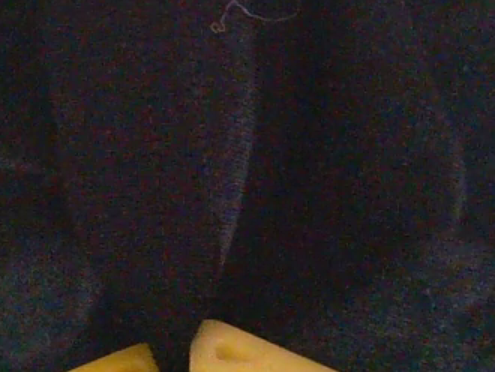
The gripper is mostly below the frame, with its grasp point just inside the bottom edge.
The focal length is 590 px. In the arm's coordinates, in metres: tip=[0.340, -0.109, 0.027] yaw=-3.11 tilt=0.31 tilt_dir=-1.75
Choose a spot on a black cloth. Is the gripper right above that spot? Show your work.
Black cloth: at (192, 75)
Spot straight below the gripper: (174, 334)
Error right in the picture ≈ 0.004 m
Error up in the picture ≈ 0.044 m
Picture right, in the arm's axes = (cos(yaw), sin(yaw)) = (cos(-3.11), sin(-3.11)) = (-1.000, -0.032)
Picture up, in the arm's axes = (-sin(yaw), cos(yaw)) = (0.032, -1.000)
Move = error right × picture right + error up × picture up = 0.004 × (-1.000, -0.032) + 0.044 × (0.032, -1.000) = (-0.003, -0.044) m
Target = tip + move = (0.340, -0.109) + (-0.003, -0.044) = (0.337, -0.153) m
Length of the move = √((-0.003)² + (-0.044)²) = 0.044 m
Lined up (within 0.02 m)? 0.044 ≥ 0.02, so no
